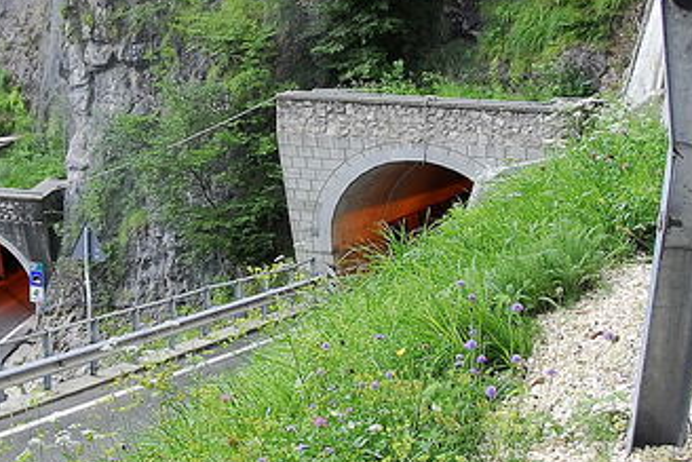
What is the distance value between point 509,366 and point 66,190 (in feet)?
64.6

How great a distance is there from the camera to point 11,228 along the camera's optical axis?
76.5 feet

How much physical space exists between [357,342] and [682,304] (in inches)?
96.4

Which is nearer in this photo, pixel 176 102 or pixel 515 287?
pixel 515 287

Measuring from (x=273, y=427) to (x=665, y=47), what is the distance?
8.61ft

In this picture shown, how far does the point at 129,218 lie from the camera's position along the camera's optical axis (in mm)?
19976

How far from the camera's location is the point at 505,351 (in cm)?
455

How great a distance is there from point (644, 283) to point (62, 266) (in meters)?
18.2

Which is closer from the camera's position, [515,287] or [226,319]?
[515,287]

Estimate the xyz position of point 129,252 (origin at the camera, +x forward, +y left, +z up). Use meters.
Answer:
(19.97, 4.44, -0.43)

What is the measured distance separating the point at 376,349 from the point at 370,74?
13145 mm

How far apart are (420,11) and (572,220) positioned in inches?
514

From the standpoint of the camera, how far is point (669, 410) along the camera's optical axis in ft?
10.4

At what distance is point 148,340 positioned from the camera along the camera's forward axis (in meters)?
12.1

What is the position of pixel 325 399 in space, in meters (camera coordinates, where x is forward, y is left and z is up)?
(4.40, 0.10, -0.72)

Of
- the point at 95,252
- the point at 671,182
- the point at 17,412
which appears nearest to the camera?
the point at 671,182

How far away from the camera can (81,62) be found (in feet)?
71.9

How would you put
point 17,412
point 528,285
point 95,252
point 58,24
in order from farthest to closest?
point 58,24, point 95,252, point 17,412, point 528,285

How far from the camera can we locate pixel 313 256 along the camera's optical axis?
1703cm

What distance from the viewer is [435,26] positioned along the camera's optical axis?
17.9 m

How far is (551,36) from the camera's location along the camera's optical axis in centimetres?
1609

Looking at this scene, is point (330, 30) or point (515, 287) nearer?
point (515, 287)

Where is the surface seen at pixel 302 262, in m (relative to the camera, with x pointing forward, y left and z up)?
(16.66, 0.75, -0.51)
